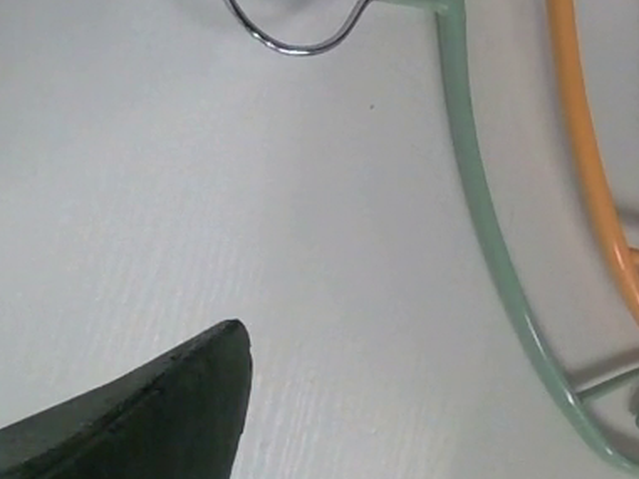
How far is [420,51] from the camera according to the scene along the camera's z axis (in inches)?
9.84

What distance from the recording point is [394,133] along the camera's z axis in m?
0.248

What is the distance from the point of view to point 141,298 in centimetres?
22.0

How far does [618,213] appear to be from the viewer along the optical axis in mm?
294

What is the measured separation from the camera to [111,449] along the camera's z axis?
0.098m

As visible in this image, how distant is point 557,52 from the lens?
0.849ft

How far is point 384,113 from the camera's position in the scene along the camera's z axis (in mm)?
246

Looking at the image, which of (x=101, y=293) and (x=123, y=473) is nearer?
(x=123, y=473)

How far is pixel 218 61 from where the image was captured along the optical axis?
22.4cm

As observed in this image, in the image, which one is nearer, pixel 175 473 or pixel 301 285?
pixel 175 473

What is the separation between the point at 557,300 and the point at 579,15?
0.117m

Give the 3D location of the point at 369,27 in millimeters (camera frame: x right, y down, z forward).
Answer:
(18, -71, 242)

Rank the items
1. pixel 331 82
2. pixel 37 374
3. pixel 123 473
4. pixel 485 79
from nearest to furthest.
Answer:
pixel 123 473 < pixel 37 374 < pixel 331 82 < pixel 485 79

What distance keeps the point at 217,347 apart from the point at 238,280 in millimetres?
96

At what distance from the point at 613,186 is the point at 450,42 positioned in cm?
10.0

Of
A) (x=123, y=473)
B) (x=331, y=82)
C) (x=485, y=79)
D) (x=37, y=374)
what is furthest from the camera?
(x=485, y=79)

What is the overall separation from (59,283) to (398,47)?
0.420ft

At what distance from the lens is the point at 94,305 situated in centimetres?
21.5

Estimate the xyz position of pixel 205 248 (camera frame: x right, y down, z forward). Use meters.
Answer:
(-0.032, 0.003, 0.226)

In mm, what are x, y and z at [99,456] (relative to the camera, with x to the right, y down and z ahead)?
(-26, 27, 95)

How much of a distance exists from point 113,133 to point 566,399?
19.6 centimetres

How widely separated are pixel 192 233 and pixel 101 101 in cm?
4.4
